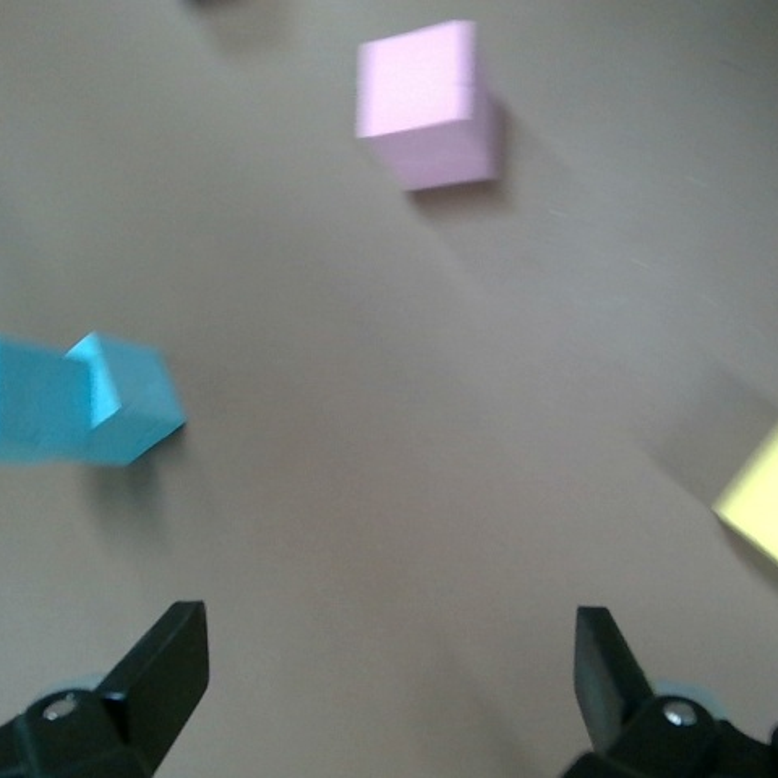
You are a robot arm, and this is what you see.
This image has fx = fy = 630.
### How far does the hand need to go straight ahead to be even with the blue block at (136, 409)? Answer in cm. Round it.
24 cm

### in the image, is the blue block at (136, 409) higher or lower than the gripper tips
higher

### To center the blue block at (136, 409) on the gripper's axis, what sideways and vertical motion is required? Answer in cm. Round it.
18 cm left, 2 cm up

